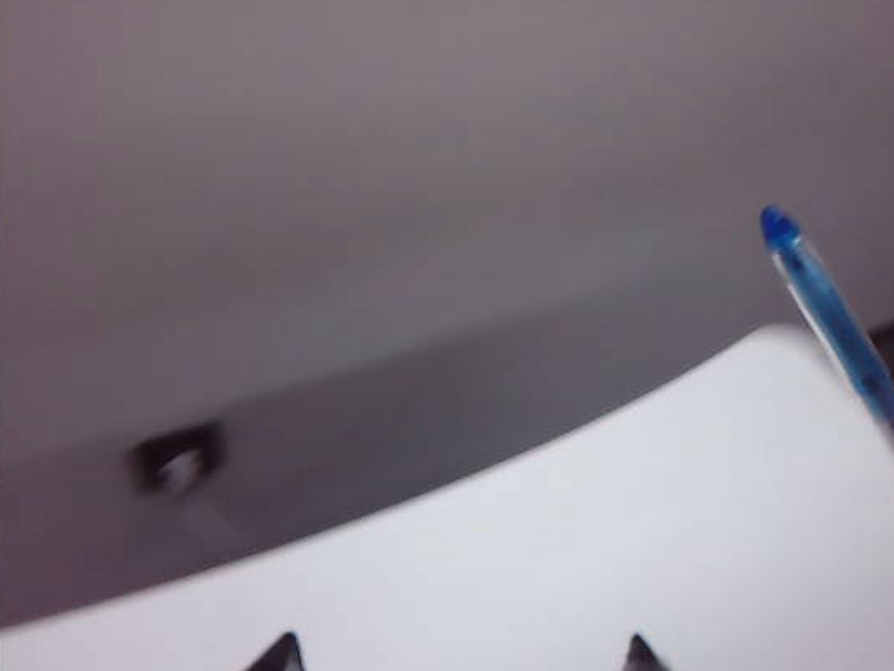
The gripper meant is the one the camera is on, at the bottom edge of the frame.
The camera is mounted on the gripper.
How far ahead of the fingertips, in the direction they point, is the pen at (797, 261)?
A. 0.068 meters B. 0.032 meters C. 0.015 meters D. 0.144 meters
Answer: D.
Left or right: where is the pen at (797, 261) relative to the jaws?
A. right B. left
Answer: A.
